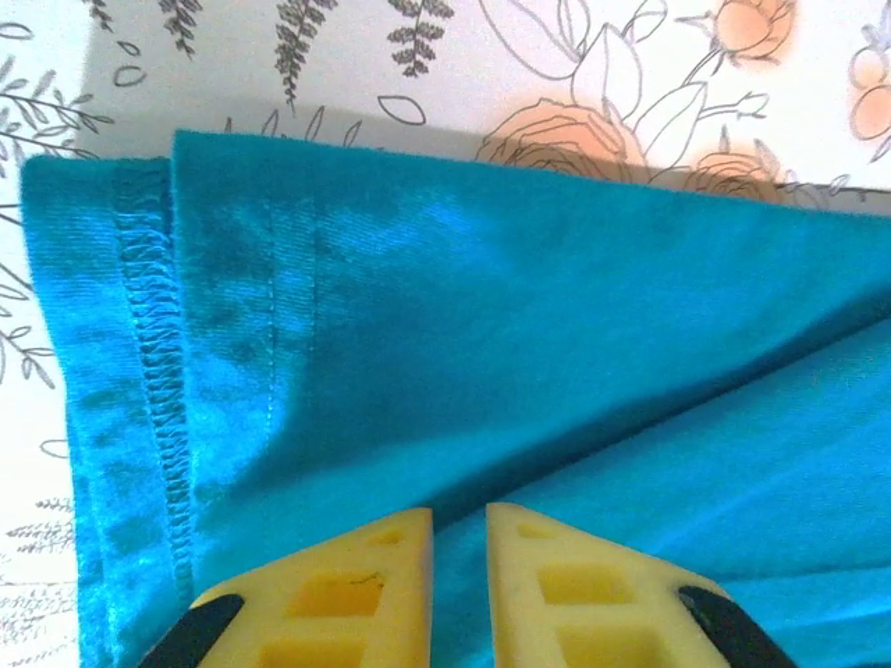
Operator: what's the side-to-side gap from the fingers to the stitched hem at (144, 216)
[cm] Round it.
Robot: 5cm left.
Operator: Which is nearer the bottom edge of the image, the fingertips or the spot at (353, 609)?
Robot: The spot at (353, 609) is closer to the bottom edge than the fingertips.
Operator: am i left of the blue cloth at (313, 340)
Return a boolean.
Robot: False
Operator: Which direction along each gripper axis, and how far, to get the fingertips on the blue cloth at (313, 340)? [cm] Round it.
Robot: You'd move 3cm left, 3cm up and 1cm forward.
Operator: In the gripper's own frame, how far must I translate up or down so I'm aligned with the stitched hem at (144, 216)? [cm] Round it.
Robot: Move the gripper 5cm up.
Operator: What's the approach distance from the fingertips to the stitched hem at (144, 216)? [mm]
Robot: Estimated 13mm.
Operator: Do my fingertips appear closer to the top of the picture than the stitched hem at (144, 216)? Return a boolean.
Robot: False.
